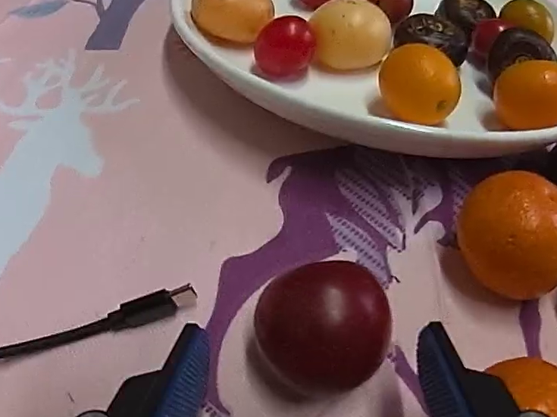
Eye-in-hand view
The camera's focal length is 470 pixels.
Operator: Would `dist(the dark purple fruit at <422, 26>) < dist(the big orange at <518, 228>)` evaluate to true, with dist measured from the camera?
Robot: No.
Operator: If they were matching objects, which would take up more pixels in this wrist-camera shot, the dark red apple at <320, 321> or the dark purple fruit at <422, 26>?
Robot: The dark red apple.
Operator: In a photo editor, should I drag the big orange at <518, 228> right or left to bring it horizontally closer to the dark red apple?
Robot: Left.
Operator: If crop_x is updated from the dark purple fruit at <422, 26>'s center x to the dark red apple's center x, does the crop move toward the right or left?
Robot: Left.
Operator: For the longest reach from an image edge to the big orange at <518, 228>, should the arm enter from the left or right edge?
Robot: Left.
